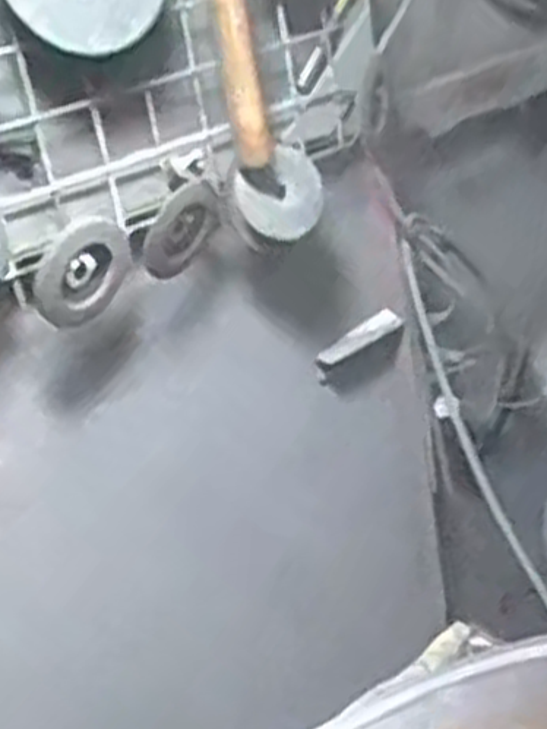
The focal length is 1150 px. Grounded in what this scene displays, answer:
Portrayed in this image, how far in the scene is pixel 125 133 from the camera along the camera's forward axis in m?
0.92

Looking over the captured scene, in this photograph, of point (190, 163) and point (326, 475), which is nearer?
point (190, 163)

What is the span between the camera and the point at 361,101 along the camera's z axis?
105.3cm

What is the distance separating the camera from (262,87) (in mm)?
986

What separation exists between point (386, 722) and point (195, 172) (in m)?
0.47

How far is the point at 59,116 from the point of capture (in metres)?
0.88

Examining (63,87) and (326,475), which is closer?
(63,87)

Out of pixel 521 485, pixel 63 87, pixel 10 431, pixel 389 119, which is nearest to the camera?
pixel 63 87

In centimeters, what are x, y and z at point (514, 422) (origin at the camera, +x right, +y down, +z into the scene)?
(28.4, 6.9, 133.6)

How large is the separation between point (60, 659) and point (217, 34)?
0.57 m

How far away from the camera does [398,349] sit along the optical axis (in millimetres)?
1178

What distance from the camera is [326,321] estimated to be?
112.6 cm

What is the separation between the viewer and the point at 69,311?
0.93 meters

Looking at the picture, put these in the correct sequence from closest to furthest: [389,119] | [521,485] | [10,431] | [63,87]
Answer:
[63,87] < [10,431] < [389,119] < [521,485]

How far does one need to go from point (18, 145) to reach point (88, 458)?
0.30 metres

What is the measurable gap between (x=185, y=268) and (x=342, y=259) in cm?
17.1

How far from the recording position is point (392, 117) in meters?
1.14

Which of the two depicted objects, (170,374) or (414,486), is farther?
(414,486)

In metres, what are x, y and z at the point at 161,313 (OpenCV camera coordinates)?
(-0.096, -0.043, 1.007)

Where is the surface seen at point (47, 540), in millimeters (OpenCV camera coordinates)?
(-202, 159, 1033)

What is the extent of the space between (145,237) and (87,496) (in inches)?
9.85

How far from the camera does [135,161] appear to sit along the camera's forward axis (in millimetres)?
925

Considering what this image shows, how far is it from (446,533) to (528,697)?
1.290 ft
